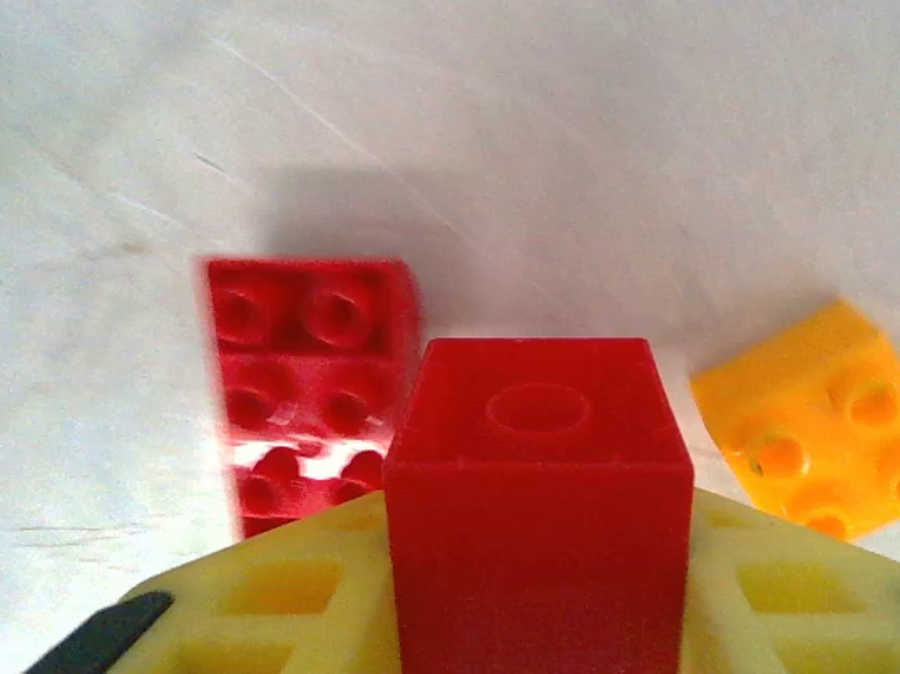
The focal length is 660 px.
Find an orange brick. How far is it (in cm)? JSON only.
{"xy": [820, 422], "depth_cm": 10.4}
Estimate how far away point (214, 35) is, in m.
0.112
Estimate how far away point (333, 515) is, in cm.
8.0
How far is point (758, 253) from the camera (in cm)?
11.6
